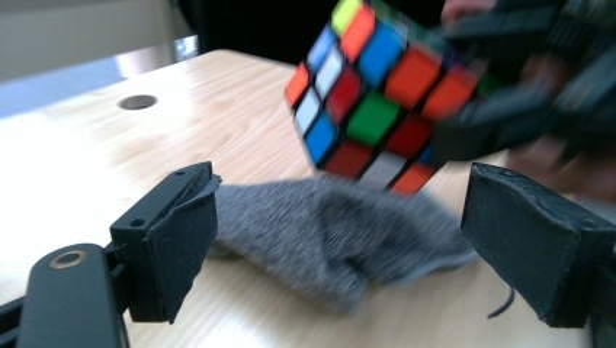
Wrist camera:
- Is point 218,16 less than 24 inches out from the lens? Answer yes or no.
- No.
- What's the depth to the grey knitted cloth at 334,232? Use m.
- Its depth is about 0.203 metres.
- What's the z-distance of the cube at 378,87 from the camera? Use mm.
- 130 millimetres from the camera.
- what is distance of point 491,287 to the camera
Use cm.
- 22.8 centimetres, roughly.
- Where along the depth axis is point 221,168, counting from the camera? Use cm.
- 32.5 centimetres, roughly.
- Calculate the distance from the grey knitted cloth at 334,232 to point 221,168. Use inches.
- approx 6.6 inches
